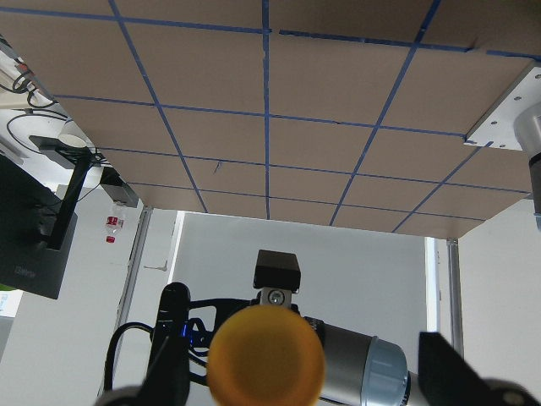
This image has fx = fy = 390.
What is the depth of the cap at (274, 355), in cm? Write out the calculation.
True span ~ 5.2 cm
Endpoints: (208, 355), (324, 355)
Apparent span = 324 - 208 = 116 px
Distance = focal length * true span / apparent span = 390 * 5.2 / 116 = 17.5 cm
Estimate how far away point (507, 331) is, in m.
2.06
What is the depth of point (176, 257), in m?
2.35
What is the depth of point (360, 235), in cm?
228.3
